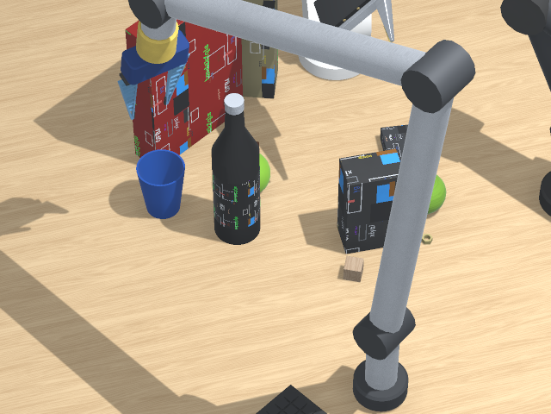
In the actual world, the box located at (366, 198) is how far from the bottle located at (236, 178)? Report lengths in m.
0.21 m
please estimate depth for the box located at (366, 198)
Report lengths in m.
3.13 m
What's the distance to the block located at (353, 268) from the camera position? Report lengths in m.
3.17 m
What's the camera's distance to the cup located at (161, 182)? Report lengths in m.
3.29 m
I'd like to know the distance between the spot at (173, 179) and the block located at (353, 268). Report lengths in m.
0.34 m
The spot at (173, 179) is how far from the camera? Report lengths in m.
3.28 m
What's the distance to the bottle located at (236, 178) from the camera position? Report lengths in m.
3.12 m
